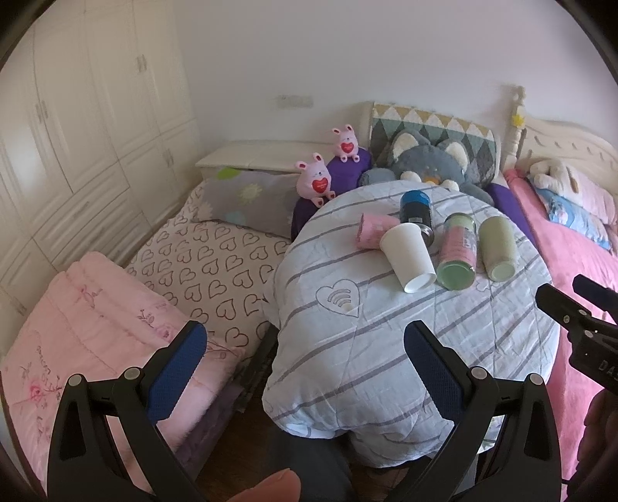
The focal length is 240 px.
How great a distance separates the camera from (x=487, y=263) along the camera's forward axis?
32.3cm

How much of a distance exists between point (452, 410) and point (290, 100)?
160.9cm

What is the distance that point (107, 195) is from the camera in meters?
1.159

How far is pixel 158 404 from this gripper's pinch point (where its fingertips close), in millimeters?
89

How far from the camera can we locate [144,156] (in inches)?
52.85

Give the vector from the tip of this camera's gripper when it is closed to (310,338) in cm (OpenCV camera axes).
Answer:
(0.9, 7.8, 17.6)

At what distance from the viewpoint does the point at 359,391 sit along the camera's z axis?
0.248 m

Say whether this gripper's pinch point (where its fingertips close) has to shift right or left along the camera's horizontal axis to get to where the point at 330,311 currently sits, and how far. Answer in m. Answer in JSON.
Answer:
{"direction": "right", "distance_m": 0.038}

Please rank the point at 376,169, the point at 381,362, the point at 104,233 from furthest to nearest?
the point at 104,233 > the point at 376,169 > the point at 381,362

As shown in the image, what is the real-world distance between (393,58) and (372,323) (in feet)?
4.241

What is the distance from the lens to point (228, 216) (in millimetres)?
1178

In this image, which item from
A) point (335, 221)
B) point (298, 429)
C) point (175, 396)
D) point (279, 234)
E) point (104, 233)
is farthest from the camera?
point (104, 233)

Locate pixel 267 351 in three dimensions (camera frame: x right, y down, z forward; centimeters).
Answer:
(-13.4, 35.3, 81.5)

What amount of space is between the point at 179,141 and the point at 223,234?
1082mm

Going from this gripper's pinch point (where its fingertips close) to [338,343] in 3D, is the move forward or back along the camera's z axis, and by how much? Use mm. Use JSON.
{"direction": "forward", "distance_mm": 161}

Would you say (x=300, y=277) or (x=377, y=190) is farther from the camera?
(x=377, y=190)

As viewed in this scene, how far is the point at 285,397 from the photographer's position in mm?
311

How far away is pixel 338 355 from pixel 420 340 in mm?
211

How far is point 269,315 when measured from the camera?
20.41 inches

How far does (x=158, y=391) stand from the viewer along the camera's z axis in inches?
2.41

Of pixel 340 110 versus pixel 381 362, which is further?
pixel 340 110

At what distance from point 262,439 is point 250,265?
74.4 cm

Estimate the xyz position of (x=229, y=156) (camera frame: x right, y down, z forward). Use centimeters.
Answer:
(-50.3, -66.5, 146.3)

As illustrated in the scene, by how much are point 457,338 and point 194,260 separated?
3.499 feet

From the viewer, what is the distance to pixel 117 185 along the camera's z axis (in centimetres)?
121.0

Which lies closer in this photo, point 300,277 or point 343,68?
point 300,277

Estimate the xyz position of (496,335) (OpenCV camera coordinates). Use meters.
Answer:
(0.290, 0.121, 0.254)
